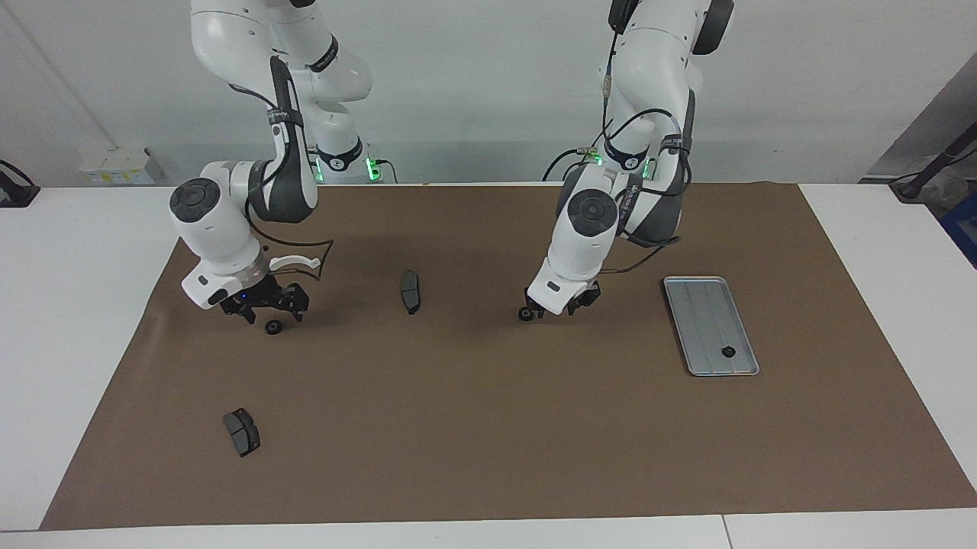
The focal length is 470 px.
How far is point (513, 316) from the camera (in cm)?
101.1
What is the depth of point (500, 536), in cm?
77.0
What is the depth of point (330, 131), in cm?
120.6
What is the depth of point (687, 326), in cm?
99.4
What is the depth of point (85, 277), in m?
1.042
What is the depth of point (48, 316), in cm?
98.5
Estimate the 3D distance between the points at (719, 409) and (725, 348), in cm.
13.4
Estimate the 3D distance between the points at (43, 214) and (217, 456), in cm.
83.7
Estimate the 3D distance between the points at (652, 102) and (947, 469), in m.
0.856
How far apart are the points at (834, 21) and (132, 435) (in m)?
2.255
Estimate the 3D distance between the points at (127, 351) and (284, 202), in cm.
53.5
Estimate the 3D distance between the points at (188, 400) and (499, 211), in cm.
78.2
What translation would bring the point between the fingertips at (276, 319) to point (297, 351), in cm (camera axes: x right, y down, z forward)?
3.3, 6.9, 2.0
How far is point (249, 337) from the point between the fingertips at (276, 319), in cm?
9.1
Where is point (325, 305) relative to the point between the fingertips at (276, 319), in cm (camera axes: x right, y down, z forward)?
6.7, -2.2, 8.7
